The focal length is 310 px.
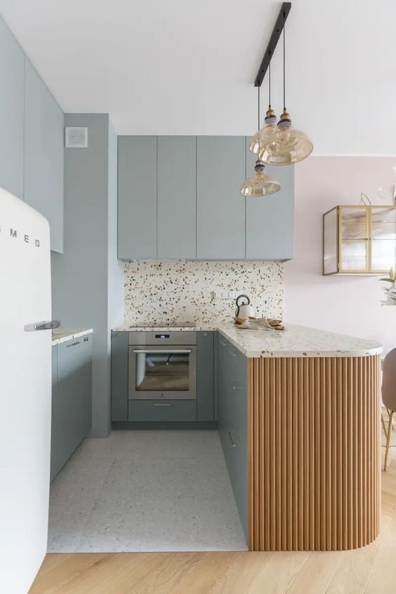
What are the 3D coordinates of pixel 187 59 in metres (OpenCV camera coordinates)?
(-0.06, -1.48, 1.93)

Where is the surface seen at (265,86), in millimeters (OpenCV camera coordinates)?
(476, -1476, 2180)

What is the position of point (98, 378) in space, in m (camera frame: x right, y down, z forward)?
(-0.81, 0.66, 2.52)

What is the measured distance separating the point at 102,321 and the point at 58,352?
2.24 ft

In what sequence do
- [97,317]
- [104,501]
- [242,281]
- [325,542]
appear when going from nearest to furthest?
[325,542], [104,501], [97,317], [242,281]

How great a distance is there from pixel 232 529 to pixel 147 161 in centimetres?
278

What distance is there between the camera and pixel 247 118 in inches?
102

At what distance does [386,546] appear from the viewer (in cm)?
138

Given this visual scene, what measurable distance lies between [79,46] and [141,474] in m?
2.64

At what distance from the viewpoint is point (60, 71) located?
2043 millimetres

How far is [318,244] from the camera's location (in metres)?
3.38

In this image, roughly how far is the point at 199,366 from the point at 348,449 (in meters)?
1.48

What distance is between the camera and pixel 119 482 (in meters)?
1.88

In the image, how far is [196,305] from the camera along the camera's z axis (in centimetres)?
324

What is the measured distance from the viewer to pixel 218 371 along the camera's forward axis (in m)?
2.64

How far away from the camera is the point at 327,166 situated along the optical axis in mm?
3375

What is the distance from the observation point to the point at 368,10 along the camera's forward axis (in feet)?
5.28

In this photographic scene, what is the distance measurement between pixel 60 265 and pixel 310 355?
205cm

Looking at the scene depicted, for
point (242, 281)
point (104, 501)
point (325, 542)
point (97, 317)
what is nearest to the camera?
point (325, 542)

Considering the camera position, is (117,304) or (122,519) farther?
(117,304)

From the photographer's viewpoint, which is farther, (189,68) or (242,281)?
(242,281)

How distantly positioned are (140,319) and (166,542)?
206 centimetres

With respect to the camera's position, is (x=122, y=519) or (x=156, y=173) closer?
(x=122, y=519)
